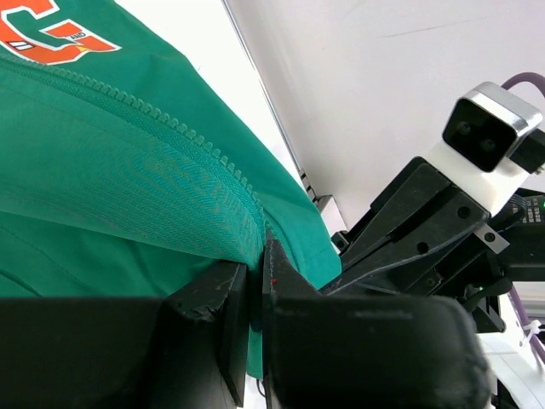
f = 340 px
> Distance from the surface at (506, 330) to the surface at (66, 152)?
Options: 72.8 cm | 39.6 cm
39.6 cm
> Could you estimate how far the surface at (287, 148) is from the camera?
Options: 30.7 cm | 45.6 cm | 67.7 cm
67.7 cm
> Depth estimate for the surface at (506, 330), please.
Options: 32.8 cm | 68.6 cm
32.8 cm
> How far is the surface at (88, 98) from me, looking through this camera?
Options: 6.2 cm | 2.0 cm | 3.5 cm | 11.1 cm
11.1 cm
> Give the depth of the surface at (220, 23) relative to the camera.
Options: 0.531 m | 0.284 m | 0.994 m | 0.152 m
0.531 m
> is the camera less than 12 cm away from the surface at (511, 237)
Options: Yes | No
No
